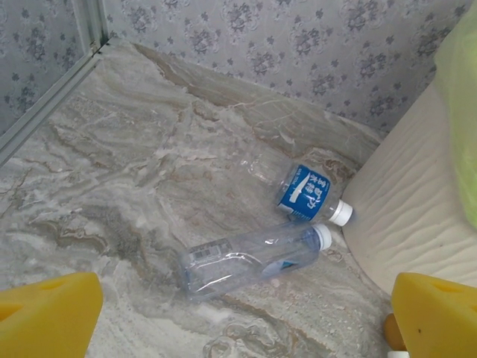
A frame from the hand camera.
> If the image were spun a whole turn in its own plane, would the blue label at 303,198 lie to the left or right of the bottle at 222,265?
Right
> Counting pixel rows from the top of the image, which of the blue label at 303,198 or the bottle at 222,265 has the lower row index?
The blue label
